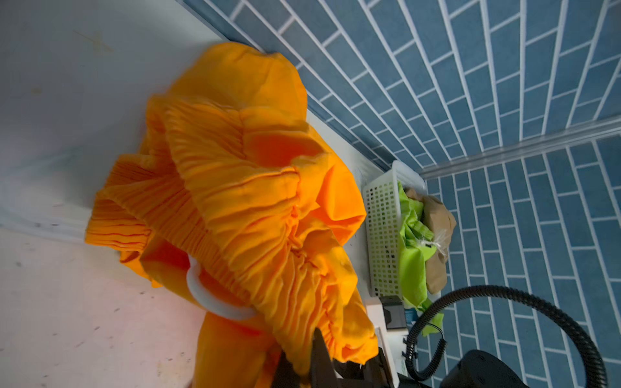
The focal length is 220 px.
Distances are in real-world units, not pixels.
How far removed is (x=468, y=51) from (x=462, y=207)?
1.467ft

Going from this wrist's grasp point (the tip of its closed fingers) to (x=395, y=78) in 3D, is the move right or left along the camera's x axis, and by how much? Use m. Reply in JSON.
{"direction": "right", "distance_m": 0.180}

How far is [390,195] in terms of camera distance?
1.642ft

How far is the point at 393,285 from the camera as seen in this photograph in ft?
1.571

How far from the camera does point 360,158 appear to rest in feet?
2.024

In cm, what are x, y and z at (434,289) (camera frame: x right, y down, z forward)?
(31.9, 18.2, 52.5)

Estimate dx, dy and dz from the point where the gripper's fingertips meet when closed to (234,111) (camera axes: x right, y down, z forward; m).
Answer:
(-0.040, -0.105, 0.034)

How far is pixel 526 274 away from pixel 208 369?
2.546 feet

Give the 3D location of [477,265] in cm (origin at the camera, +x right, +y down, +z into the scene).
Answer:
(50.4, 15.2, 62.5)

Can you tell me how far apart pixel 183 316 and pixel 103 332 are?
6.8 cm

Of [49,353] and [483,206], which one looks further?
[483,206]

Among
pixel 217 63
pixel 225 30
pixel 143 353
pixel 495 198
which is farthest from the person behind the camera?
pixel 495 198

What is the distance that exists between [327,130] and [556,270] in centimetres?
63.3

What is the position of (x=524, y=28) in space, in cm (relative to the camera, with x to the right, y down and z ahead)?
(33.3, -25.4, 32.9)

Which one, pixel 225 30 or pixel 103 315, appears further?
pixel 225 30

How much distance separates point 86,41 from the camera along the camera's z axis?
21.5cm

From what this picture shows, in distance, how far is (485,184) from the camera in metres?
0.642

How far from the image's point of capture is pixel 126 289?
0.211m

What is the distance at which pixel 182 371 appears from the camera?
0.236 metres

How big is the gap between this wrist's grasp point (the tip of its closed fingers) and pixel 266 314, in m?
0.024

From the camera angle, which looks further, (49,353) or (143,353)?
(143,353)

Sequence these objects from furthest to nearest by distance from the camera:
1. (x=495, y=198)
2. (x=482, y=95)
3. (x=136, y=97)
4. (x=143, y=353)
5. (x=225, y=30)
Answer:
(x=495, y=198), (x=482, y=95), (x=225, y=30), (x=136, y=97), (x=143, y=353)

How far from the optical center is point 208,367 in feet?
0.288

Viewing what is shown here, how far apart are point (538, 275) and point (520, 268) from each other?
33 millimetres

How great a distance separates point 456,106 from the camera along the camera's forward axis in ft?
1.581

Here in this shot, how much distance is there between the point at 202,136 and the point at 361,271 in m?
0.496

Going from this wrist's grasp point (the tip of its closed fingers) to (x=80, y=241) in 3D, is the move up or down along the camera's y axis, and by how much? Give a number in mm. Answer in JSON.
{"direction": "up", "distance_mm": 24}
